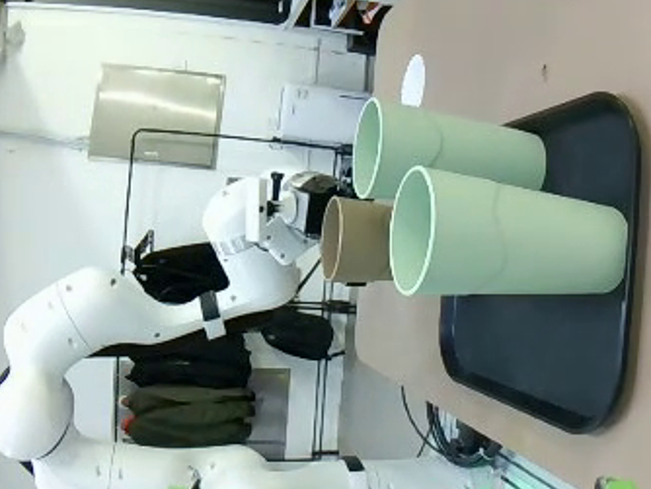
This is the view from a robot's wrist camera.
Prompt: Is the mint cup at <466, 234> under 20 cm wide?
Response: yes

Prompt: The mint cup at <466, 234> is staying where it is; to get the tan cup at <353, 225> there, must it go farther from the camera or closer to it?
Response: closer

Prompt: Say right or left: which way should the mint cup at <466, 234> move to be centred horizontally in this photo?
Response: left

Prompt: The mint cup at <466, 234> stays where it is. Does the tan cup at <353, 225> need to be moved left or right to reach it?
Response: right

